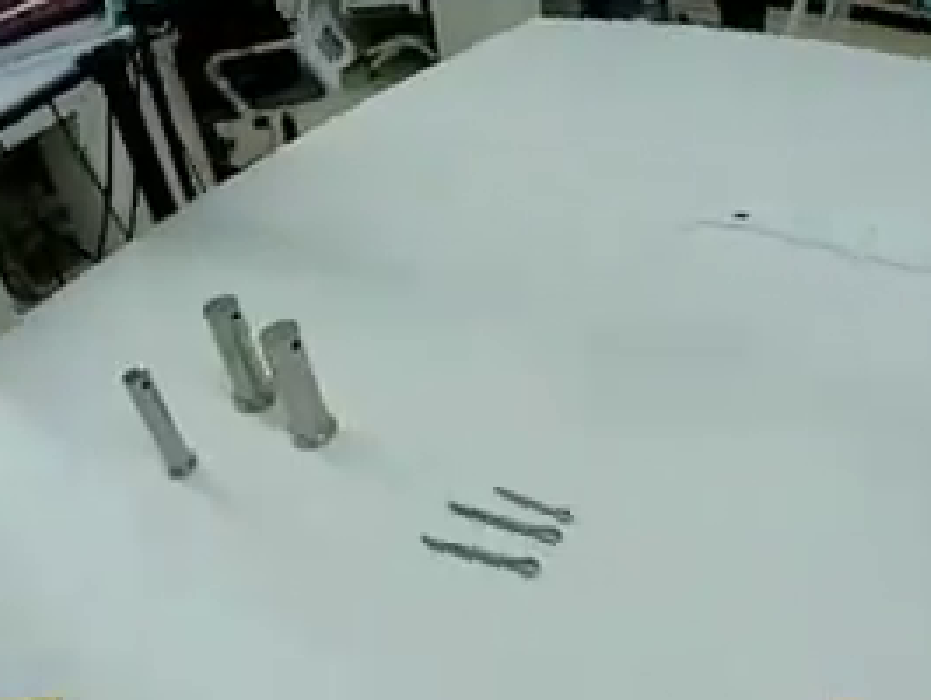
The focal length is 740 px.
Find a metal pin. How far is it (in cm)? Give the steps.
Position in the image: (309, 418)
Opposite edges: (272, 328), (319, 445)
Apparent size = √((319 - 272)² + (445 - 328)²) = 126 px
Actual size ≈ 6.1 cm
Depth = focal length · actual size / apparent size = 740 · 6.1 / 126 = 35.8 cm
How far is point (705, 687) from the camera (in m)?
0.23
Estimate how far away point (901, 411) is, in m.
0.30
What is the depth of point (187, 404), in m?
0.41
